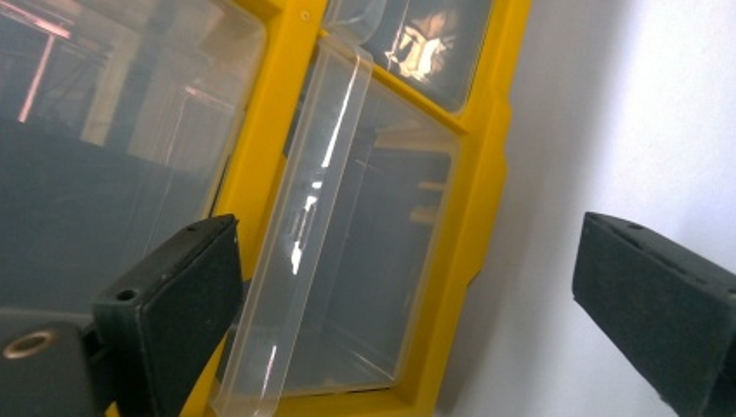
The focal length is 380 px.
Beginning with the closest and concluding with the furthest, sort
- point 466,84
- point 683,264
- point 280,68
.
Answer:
1. point 683,264
2. point 280,68
3. point 466,84

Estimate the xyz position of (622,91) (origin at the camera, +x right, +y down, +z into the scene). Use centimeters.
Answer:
(10.2, -4.7, 15.0)

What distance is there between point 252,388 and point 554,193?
137mm

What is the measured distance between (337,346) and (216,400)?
0.048 metres

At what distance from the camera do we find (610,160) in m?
0.147

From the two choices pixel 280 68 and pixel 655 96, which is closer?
pixel 280 68

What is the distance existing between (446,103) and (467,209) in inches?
1.85

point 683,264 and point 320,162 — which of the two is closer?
point 683,264

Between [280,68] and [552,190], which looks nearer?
[280,68]

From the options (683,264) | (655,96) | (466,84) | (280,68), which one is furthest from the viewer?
(466,84)

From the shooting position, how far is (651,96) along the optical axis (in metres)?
0.142

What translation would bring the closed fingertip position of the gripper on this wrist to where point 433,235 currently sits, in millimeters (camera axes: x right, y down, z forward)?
(19, 4, 53)

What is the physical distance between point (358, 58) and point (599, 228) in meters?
0.083

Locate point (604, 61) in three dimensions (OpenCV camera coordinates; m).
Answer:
(0.100, -0.062, 0.157)

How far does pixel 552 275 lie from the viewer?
15.2 centimetres

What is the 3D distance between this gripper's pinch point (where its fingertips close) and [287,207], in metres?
0.035

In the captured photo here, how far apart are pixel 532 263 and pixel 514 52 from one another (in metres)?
0.098

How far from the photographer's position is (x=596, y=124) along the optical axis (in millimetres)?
154

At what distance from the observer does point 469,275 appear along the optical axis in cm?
16.8

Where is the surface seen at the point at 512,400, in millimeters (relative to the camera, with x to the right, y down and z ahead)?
(59, 78, 152)

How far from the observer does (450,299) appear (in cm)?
16.2

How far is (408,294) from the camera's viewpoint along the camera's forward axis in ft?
0.528

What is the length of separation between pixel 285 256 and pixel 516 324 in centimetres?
10.4

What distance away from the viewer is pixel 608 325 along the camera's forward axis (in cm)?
7.7

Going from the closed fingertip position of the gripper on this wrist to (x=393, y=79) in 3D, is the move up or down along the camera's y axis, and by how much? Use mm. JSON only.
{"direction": "up", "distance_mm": 55}

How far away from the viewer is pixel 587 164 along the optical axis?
0.502 ft

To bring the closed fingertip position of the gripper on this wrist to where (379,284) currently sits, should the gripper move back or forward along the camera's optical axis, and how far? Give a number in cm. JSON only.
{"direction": "forward", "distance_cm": 3.8}
